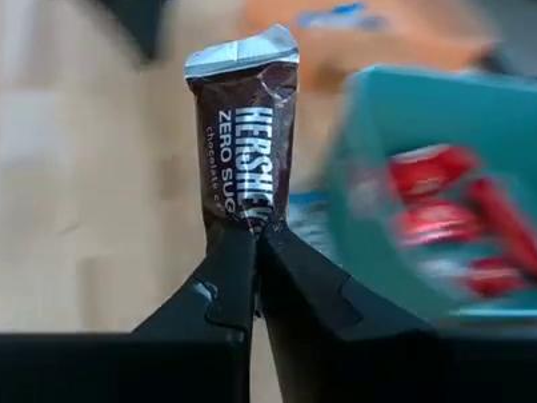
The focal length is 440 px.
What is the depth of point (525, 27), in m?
2.48
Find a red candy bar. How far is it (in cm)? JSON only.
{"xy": [428, 167], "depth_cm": 30.0}
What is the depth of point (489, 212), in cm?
29.4
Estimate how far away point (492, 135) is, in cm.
31.3
